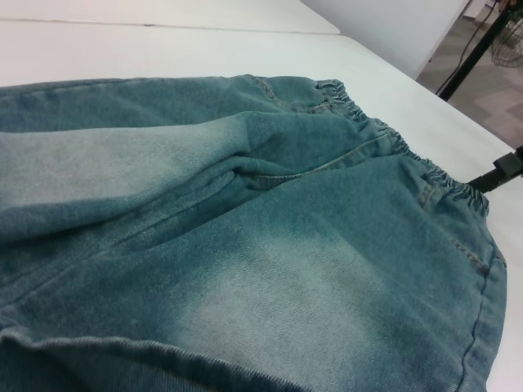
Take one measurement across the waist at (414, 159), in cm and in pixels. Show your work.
Physical size ≈ 22.0 cm
Edges: (317, 83), (485, 215)
Apparent size = √((485 - 317)² + (215 - 83)²) = 214 px
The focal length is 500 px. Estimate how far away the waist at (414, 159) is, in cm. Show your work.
Depth = focal length · physical size / apparent size = 500 · 22.0 / 214 = 51.4 cm
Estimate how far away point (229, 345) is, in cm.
25.2
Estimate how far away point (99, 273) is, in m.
0.24
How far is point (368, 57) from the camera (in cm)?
84.7
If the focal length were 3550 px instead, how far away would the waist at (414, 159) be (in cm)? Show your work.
Depth = focal length · physical size / apparent size = 3550 · 22.0 / 214 = 365.0 cm
